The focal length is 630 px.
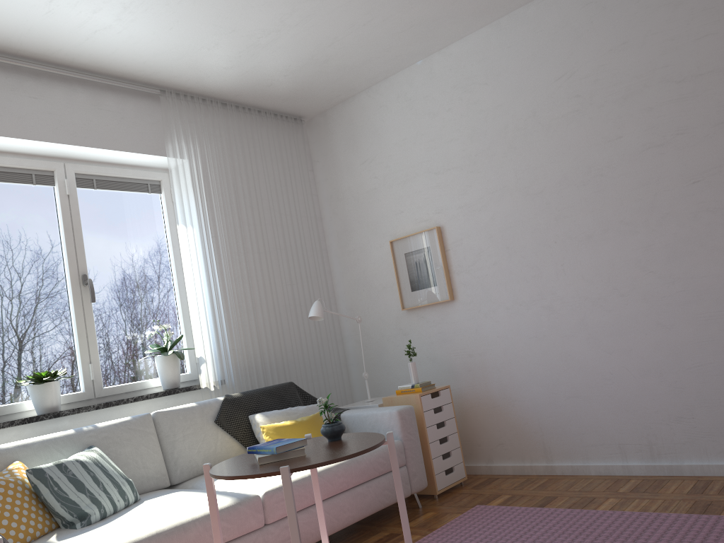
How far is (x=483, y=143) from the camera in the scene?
4.15 m

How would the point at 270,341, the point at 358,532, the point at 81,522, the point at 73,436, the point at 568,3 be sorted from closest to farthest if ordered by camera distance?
the point at 81,522 < the point at 73,436 < the point at 358,532 < the point at 568,3 < the point at 270,341

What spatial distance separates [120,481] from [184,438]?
569mm

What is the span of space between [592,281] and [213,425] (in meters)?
2.36

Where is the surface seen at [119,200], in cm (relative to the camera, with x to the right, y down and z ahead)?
(-160, -54, 412)

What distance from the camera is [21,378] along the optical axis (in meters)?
3.47

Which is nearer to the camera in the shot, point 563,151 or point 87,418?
point 87,418

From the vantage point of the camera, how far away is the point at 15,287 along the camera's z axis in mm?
3538

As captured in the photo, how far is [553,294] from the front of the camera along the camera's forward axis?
3873mm

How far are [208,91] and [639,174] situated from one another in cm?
284

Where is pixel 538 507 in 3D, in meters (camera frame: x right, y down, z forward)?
(0.93, 1.19, 3.31)

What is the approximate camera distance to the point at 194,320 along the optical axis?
13.1 ft

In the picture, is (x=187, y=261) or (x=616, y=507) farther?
(x=187, y=261)

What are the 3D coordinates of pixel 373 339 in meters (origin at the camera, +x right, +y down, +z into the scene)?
(0.09, 0.44, 4.84)

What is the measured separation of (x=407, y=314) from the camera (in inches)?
182

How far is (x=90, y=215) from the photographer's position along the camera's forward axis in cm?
395

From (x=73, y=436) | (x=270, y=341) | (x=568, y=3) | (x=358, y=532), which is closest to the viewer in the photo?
(x=73, y=436)

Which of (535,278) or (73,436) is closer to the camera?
(73,436)

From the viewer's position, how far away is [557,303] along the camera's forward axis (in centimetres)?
386

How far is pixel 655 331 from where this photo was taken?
11.5 ft

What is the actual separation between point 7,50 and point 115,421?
209cm

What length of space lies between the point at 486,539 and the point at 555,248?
5.87 feet

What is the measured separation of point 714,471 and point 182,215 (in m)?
3.44
